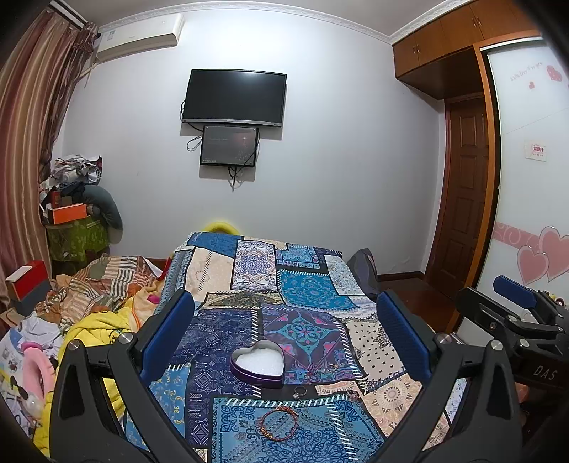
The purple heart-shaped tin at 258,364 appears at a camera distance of 0.33 m.
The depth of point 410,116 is 1.67 m.
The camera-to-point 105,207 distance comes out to 1.21 m.
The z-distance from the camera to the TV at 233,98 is 1.33 m.
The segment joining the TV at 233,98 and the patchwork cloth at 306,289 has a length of 1.35 m.
